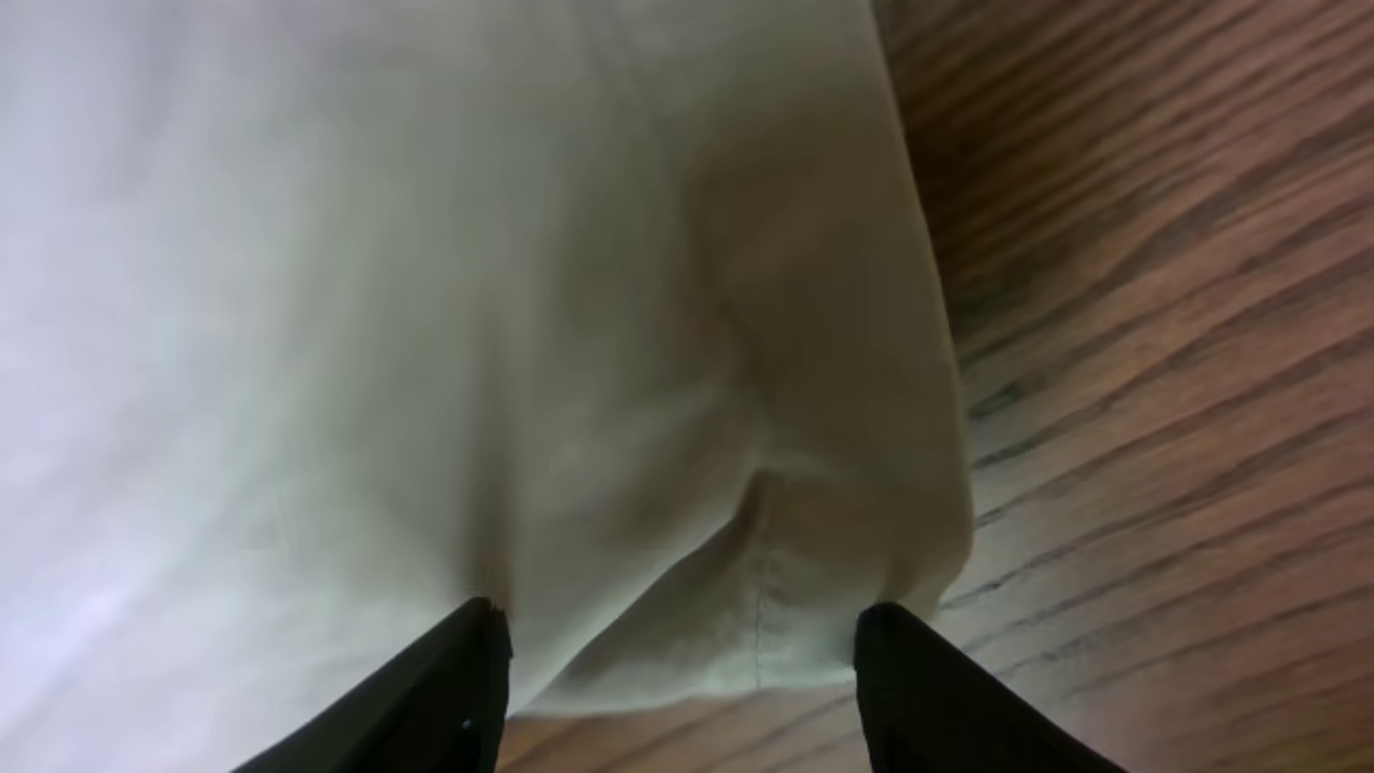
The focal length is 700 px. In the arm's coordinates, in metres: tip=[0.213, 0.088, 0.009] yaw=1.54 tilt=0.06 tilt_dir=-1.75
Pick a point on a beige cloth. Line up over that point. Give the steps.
Beige cloth: at (475, 318)
Going straight down, the gripper lands at: (685, 562)
Error right in the picture ≈ -0.030 m
Error up in the picture ≈ 0.038 m
Picture right, in the arm's axes = (cos(yaw), sin(yaw)) = (cos(1.54), sin(1.54)) = (0.031, 1.000)
Picture up, in the arm's axes = (-sin(yaw), cos(yaw)) = (-1.000, 0.031)
Move = error right × picture right + error up × picture up = -0.030 × (0.031, 1.000) + 0.038 × (-1.000, 0.031) = (-0.039, -0.029) m
New position = tip + move = (0.213, 0.088) + (-0.039, -0.029) = (0.174, 0.059) m
Distance to move = √((-0.039)² + (-0.029)²) = 0.049 m
Lined up to begin with (within 0.02 m)? 0.049 ≥ 0.02, so no
